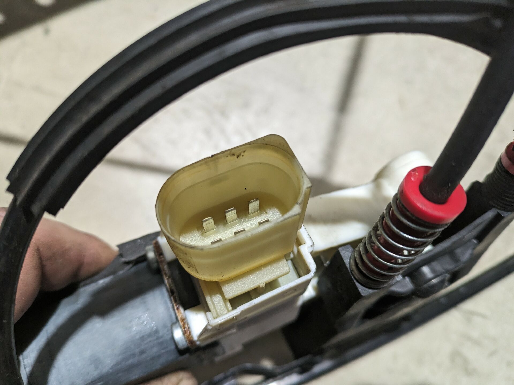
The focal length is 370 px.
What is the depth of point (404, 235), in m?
0.089
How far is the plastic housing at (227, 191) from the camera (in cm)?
8.8
